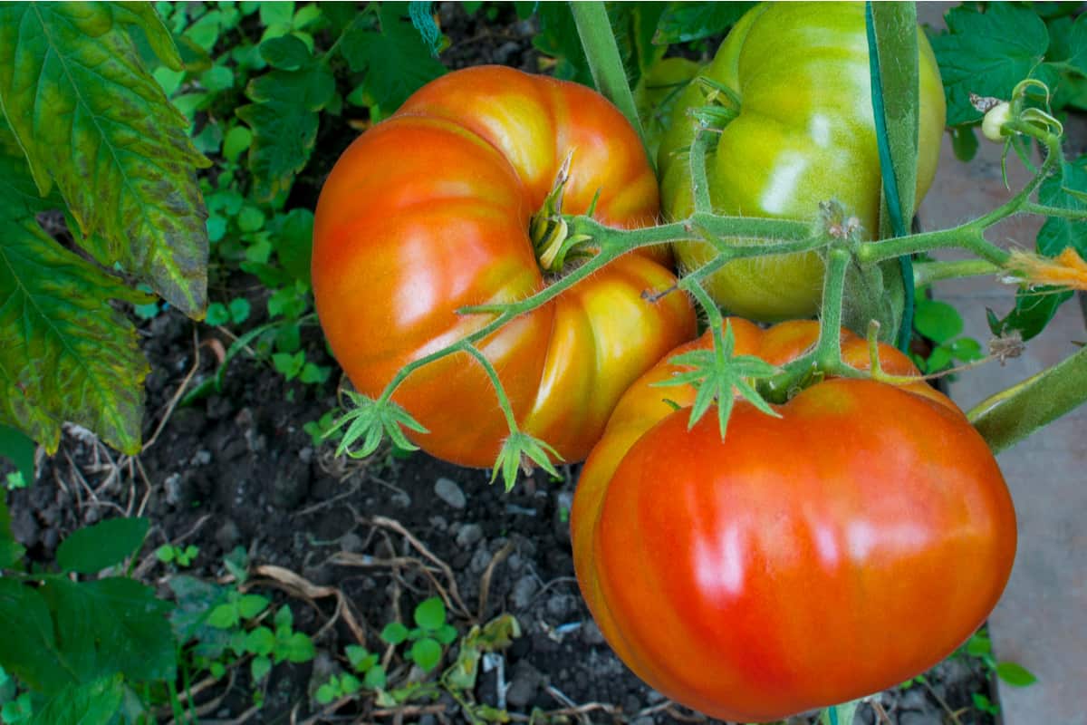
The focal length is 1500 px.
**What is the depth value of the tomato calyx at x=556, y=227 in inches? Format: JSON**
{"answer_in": 14.5}

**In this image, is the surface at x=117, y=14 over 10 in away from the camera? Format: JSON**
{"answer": true}

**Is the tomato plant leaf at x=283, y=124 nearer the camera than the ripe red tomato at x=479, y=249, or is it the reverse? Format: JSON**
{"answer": "ripe red tomato"}

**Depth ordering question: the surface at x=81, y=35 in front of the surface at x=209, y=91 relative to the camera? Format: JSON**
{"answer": true}

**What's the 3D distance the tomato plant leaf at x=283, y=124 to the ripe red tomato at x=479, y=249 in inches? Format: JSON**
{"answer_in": 5.9}

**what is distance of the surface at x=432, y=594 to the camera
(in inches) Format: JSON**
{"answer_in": 21.0}

